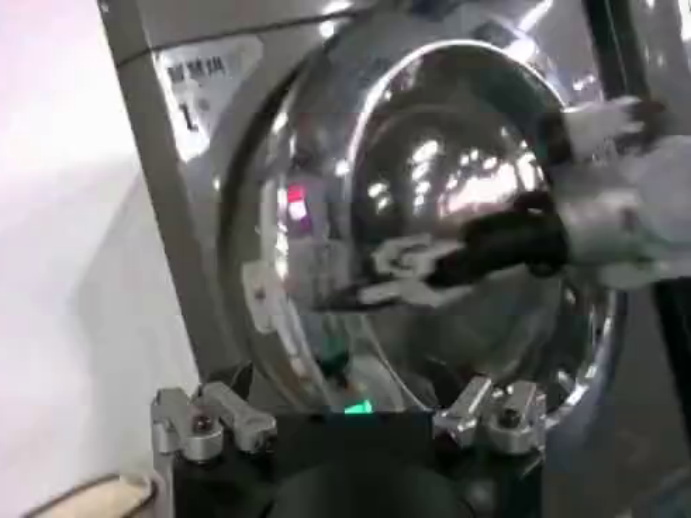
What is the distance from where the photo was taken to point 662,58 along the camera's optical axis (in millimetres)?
790

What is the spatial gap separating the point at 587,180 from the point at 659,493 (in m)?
0.68

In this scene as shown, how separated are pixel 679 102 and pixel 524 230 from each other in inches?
26.32

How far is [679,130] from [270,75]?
678mm

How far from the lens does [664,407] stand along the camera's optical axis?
0.78 metres

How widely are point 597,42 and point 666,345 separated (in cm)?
51.7

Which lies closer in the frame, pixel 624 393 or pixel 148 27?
pixel 148 27

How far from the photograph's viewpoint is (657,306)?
31.72 inches

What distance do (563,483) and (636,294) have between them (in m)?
0.32

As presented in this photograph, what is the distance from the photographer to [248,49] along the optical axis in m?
0.55

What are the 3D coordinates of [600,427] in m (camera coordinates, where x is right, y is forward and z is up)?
(0.390, 0.730, -0.258)

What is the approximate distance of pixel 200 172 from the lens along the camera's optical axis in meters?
0.54

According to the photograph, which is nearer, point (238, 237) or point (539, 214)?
point (539, 214)

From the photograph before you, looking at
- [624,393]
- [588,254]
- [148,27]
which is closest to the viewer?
[588,254]

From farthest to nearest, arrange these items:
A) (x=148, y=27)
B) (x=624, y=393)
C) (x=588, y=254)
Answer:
(x=624, y=393), (x=148, y=27), (x=588, y=254)

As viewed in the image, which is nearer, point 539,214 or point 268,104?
point 539,214

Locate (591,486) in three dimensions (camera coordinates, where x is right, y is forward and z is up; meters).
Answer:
(0.367, 0.710, -0.340)

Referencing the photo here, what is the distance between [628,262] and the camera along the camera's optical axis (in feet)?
1.14

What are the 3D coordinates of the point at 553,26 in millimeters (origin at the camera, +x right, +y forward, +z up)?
(309, 705, 347)

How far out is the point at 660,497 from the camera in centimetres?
75.9

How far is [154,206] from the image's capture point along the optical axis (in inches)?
22.01

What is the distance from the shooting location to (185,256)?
0.56m

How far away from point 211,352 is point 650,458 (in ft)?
2.33
